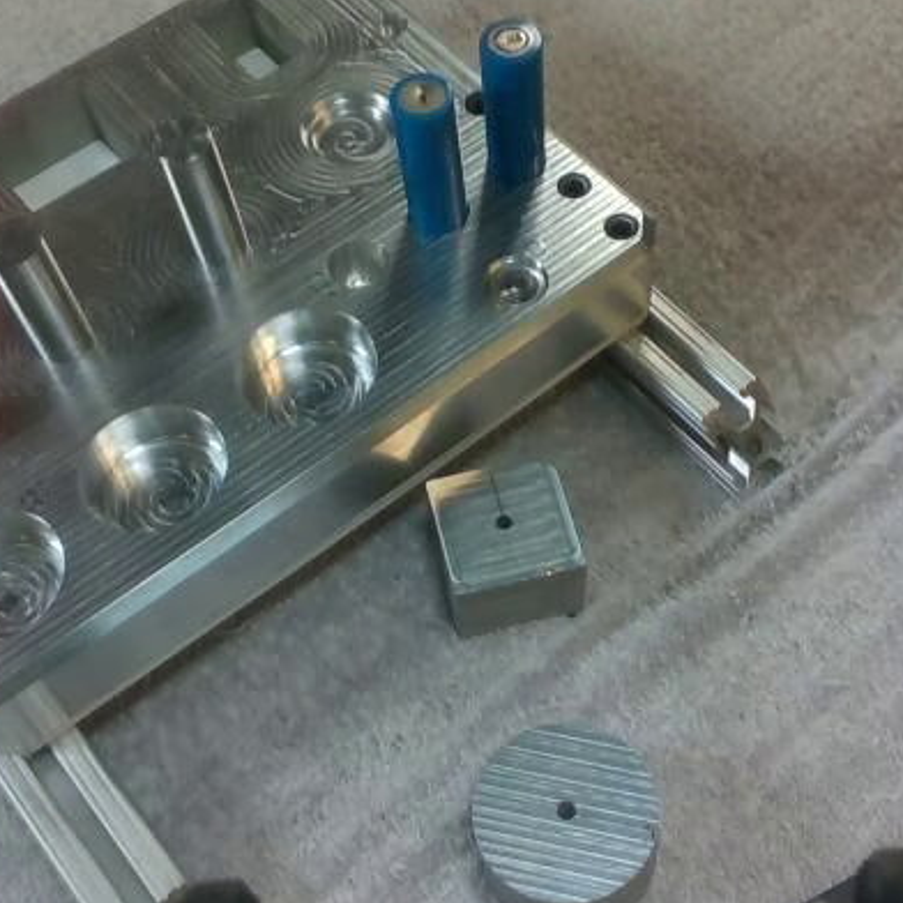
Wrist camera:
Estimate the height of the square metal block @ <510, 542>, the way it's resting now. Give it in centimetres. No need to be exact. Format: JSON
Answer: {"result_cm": 3}
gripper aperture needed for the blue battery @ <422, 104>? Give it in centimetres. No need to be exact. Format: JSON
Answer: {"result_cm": 2}
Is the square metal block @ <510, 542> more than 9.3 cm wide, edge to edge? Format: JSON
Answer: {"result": false}
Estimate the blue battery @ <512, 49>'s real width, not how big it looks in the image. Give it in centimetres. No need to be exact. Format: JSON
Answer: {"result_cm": 2}
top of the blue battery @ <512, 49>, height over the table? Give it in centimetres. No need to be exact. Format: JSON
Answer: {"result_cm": 10}
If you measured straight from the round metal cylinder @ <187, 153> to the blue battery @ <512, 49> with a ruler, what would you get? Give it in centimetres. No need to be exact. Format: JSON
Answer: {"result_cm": 10}
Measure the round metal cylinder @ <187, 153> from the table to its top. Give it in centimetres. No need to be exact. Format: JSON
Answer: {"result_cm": 10}
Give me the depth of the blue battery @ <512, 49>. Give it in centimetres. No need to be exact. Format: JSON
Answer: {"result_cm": 40}
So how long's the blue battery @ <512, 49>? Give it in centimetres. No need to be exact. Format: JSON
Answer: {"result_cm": 5}
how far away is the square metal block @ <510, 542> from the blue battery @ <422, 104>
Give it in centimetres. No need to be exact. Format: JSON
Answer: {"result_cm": 12}
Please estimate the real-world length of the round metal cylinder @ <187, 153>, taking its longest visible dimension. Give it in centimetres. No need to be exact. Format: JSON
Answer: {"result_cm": 5}
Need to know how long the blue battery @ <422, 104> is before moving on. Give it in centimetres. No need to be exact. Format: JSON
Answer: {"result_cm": 5}
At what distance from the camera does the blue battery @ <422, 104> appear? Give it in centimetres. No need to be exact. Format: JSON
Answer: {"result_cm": 39}
